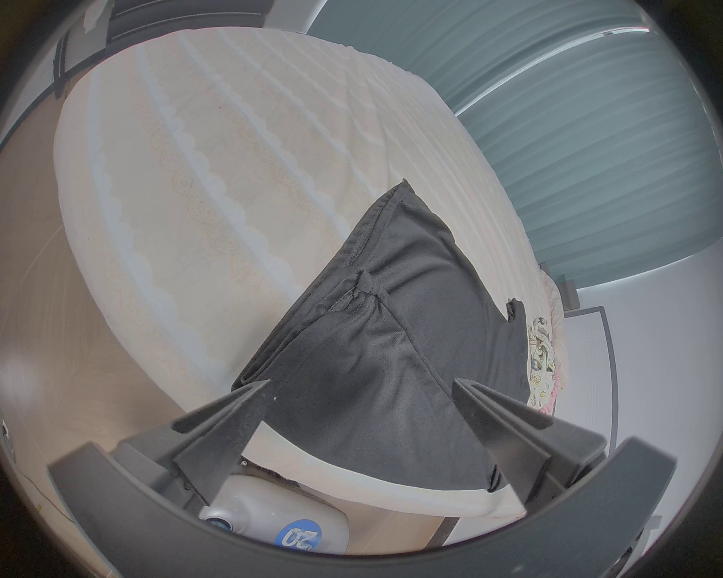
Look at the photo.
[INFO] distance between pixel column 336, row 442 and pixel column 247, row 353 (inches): 3.6
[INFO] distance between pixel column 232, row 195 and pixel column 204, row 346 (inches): 4.4
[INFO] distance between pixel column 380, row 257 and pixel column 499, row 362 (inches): 13.1
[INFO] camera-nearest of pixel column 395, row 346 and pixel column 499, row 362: pixel column 395, row 346
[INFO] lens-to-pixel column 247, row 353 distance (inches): 4.5
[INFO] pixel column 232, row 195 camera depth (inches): 5.0
